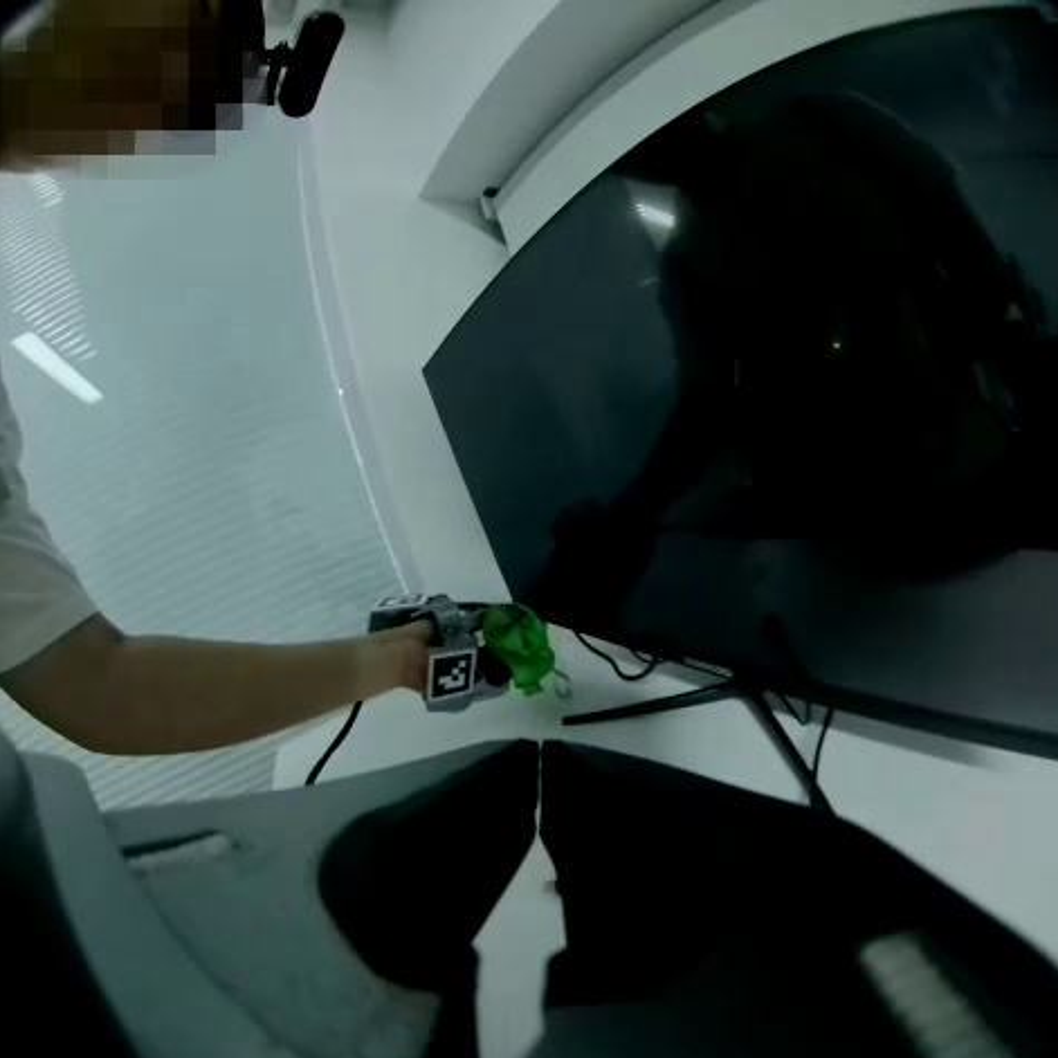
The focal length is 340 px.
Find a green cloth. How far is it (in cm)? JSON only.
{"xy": [515, 632], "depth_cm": 39.4}
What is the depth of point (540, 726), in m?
0.429
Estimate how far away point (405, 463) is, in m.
0.596
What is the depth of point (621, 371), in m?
0.201
